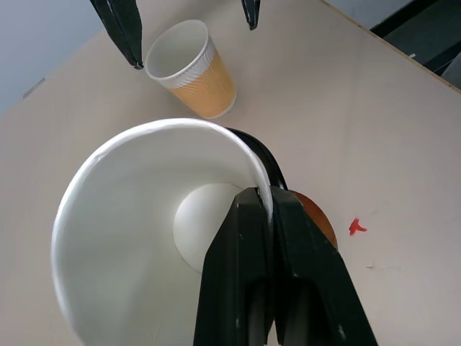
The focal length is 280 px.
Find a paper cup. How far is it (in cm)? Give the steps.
Location: (176, 52)
Edge pixels: (167, 30), (209, 118)
Size in pixels = sqrt((209 - 167)^2 + (118 - 30)^2) = 98 px
Actual size: about 10.0 cm
Depth = focal length * actual size / size in pixels = 280 * 10.0 / 98 = 28.6 cm
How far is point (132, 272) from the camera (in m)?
0.11
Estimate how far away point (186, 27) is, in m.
0.28
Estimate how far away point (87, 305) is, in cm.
8.2
